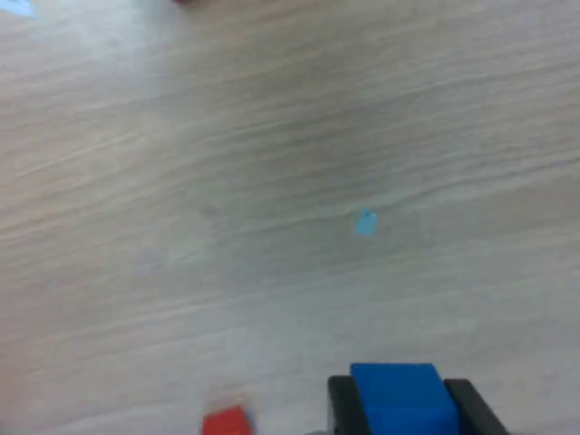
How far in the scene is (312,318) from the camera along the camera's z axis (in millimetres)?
329

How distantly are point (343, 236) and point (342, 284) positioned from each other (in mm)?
30

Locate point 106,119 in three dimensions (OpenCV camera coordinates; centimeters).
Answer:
(-9.4, -5.2, 28.8)

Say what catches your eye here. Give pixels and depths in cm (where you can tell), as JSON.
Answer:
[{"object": "small bluish fleck", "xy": [364, 221], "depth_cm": 30.9}, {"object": "blue cube", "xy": [402, 399]}, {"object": "red cube", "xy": [227, 421], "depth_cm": 33.8}]

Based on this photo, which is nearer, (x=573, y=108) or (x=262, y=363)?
(x=573, y=108)

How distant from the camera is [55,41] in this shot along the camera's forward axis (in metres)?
0.27

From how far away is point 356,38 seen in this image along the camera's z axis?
0.28 meters

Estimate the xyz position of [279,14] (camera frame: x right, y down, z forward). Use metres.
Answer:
(-0.005, -0.099, 0.271)

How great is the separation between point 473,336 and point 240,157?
17.6 centimetres

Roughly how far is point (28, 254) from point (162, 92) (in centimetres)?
12.1

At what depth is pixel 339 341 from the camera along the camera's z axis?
334 millimetres

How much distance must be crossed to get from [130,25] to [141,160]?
6.7 centimetres

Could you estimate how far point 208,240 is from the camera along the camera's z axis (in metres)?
0.31

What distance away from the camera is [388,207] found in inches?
12.04

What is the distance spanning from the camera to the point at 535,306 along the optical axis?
328 millimetres

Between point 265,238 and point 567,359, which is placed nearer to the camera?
point 265,238

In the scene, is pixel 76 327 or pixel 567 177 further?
pixel 76 327

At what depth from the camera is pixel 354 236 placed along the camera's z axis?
311 millimetres
